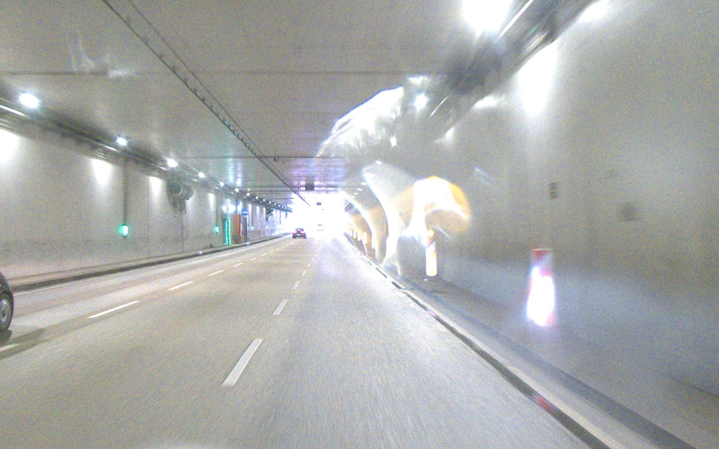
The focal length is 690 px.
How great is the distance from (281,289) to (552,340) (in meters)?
10.6

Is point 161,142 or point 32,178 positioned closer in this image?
point 32,178

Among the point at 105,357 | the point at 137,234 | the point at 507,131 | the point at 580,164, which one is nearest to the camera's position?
the point at 105,357

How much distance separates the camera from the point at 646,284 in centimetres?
764

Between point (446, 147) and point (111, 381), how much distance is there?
49.4ft

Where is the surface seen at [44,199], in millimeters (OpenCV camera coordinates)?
(-9980, -751, 21795)

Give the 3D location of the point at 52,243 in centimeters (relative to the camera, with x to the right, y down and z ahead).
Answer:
(-998, 59, 2237)

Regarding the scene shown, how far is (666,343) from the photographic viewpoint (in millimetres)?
7121

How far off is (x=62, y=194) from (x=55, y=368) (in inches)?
683

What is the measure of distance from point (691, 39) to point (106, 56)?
487 inches

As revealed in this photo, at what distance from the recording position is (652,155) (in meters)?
7.44

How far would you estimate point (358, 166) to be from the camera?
136 ft

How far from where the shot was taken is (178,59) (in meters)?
15.6

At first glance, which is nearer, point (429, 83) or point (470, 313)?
point (470, 313)

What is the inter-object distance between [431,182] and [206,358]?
16195mm

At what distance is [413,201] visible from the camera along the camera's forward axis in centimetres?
2929

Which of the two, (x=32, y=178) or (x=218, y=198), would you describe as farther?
(x=218, y=198)

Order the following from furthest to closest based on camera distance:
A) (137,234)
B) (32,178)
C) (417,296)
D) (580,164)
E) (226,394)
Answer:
(137,234)
(32,178)
(417,296)
(580,164)
(226,394)

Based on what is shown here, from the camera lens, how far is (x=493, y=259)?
14821 mm

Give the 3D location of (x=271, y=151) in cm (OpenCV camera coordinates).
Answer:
(-425, -335, 3366)

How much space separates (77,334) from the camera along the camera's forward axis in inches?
394

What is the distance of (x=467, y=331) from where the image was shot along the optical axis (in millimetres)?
11033

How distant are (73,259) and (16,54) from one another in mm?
10615
